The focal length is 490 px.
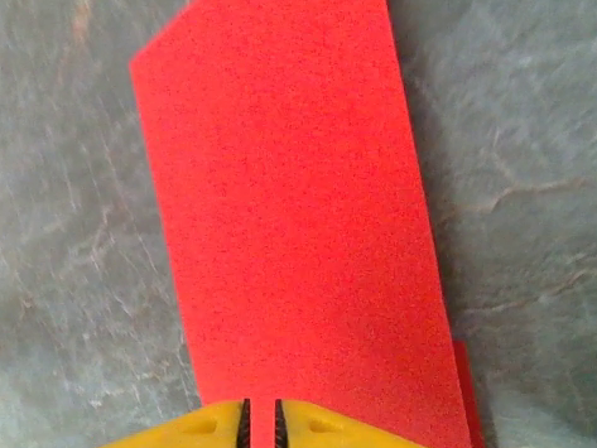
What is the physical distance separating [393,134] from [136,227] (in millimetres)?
105

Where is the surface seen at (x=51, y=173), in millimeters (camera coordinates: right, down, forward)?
(-109, -22, 211)

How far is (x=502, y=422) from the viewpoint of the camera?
102 millimetres

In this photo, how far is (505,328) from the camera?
0.100 meters

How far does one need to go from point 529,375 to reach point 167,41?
5.15 inches

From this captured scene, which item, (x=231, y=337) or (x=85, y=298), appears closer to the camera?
(x=231, y=337)

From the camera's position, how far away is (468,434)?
104 mm

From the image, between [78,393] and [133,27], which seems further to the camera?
[78,393]

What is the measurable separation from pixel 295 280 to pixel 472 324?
0.046 meters

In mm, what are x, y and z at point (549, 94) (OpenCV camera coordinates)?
(44, -23, 90)

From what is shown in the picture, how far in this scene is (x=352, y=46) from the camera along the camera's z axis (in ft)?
0.365

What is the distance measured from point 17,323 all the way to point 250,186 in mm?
198

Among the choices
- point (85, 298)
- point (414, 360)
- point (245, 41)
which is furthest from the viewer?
point (85, 298)

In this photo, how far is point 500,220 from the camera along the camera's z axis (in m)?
0.098

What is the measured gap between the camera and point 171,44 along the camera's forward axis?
0.149 meters

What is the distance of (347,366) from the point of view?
0.123 m

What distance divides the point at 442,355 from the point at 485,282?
0.72 inches

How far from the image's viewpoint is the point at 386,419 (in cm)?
11.7

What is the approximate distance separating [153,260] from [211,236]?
0.109 ft

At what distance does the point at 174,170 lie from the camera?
0.512 feet

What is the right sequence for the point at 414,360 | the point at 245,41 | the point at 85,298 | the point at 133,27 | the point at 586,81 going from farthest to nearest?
the point at 85,298, the point at 133,27, the point at 245,41, the point at 414,360, the point at 586,81

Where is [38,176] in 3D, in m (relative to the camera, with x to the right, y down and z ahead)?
(-0.119, -0.022, 0.218)

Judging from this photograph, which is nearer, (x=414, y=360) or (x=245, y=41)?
(x=414, y=360)
